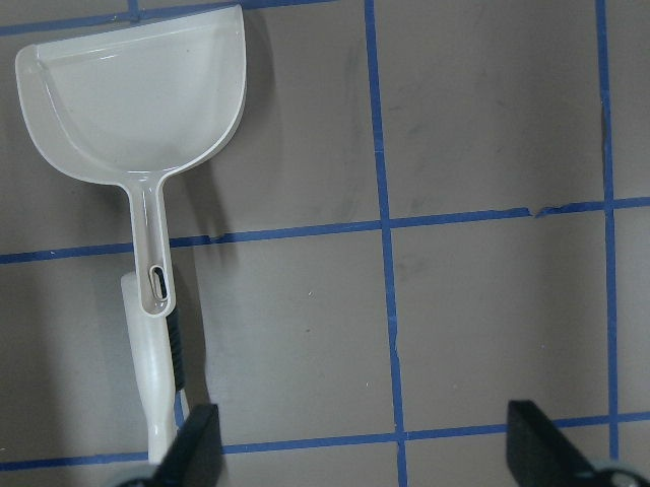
In the end effector's frame, what's the up/down move from the current aim to the dustpan at column 141, row 100? (Unit: cm) Format: JSON Use signs: + is down. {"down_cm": -17.2}
how far ahead of the gripper tips is the dustpan at column 141, row 100 along its axis
(Unit: cm) Format: JSON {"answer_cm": 34.6}
Is the dustpan at column 141, row 100 left or right of the gripper, and by how much? (Unit: cm) Format: JSON Positive means right. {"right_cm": -20.7}
